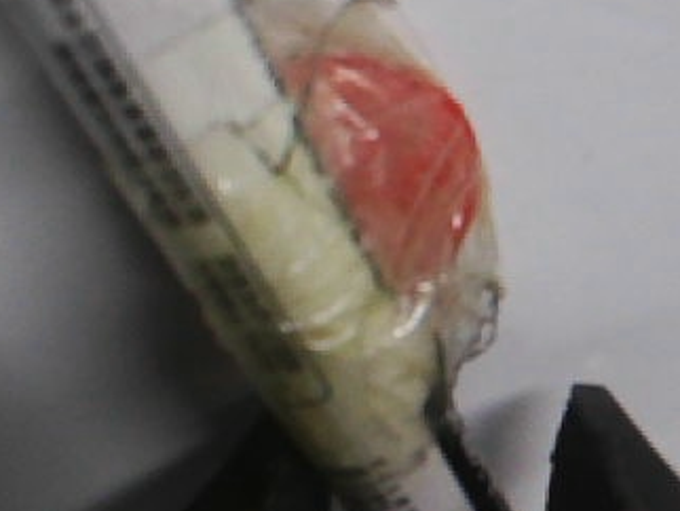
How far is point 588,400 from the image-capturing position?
108mm

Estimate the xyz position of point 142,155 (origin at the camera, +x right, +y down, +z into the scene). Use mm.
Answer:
(-13, -7, 72)

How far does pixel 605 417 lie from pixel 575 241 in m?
0.03

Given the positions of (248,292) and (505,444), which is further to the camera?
(505,444)

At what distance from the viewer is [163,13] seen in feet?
0.22

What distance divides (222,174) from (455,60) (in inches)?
1.64

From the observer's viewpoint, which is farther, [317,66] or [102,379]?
[102,379]

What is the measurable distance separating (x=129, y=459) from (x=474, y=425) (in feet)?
0.14

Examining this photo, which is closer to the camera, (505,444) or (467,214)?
(467,214)

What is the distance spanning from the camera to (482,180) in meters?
0.10

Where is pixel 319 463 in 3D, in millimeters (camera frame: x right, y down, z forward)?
(-2, 18, 94)

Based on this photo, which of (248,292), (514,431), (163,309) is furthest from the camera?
(514,431)

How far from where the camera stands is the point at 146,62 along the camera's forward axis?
0.07 meters

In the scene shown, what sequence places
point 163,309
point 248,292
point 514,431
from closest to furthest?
point 248,292 < point 163,309 < point 514,431

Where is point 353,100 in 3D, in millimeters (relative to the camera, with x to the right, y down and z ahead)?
(1, -13, 86)

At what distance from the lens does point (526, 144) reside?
11.4 cm

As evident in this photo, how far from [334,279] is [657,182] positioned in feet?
0.19

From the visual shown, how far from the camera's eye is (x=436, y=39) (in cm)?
10.4

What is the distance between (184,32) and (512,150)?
0.05 meters

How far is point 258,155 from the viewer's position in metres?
0.07

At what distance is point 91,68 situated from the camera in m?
0.07

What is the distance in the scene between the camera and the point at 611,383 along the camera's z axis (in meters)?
0.14
